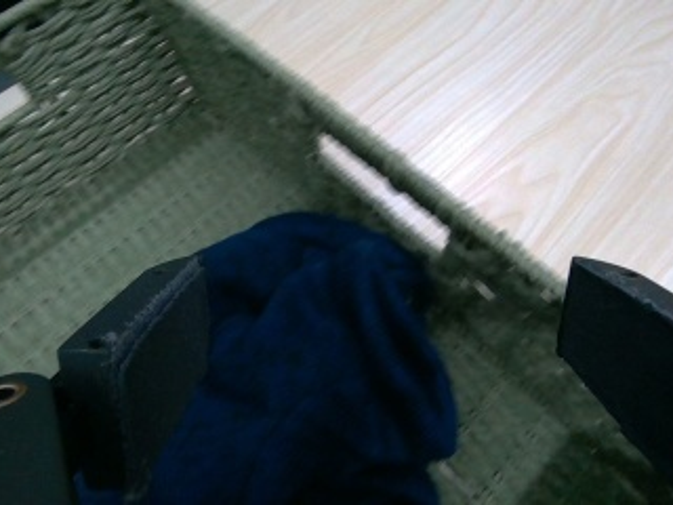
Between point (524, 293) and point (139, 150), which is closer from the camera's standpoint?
point (524, 293)

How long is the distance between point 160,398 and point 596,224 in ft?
0.959

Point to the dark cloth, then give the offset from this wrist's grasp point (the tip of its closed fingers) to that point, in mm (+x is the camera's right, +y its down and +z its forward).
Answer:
(320, 358), offset (-18, 35, 64)

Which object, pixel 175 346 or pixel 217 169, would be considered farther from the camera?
pixel 217 169

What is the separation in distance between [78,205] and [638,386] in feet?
1.089

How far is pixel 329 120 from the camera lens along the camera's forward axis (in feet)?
0.625

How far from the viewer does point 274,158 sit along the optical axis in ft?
0.976

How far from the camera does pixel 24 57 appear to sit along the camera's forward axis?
24.3 cm

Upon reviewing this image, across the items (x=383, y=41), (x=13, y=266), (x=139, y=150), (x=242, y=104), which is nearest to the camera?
(x=242, y=104)

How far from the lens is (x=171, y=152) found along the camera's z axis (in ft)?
1.068

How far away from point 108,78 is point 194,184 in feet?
0.267

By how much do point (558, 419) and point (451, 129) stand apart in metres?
0.201

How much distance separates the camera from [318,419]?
171 mm

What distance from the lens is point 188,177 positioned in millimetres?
315

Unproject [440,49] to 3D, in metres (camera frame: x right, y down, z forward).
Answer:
(0.083, -0.161, 0.359)

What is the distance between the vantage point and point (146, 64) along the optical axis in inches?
11.52

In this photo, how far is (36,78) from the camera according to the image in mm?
255

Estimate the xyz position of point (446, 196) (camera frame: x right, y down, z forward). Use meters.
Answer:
(0.041, -0.021, 0.169)
